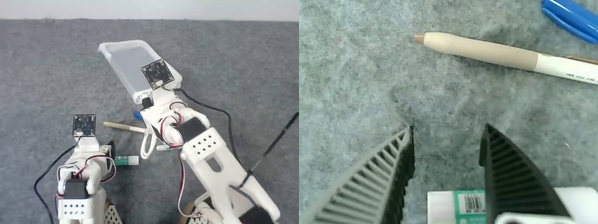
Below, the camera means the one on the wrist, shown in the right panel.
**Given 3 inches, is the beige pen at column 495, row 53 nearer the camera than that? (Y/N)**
N.

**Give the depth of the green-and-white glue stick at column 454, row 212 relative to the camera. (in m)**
0.142 metres.

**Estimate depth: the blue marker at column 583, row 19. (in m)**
0.166 metres.

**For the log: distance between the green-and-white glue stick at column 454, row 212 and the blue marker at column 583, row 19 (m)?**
0.130 metres.

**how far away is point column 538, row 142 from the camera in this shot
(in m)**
0.168 metres.

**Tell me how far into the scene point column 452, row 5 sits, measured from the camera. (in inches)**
7.0 inches.

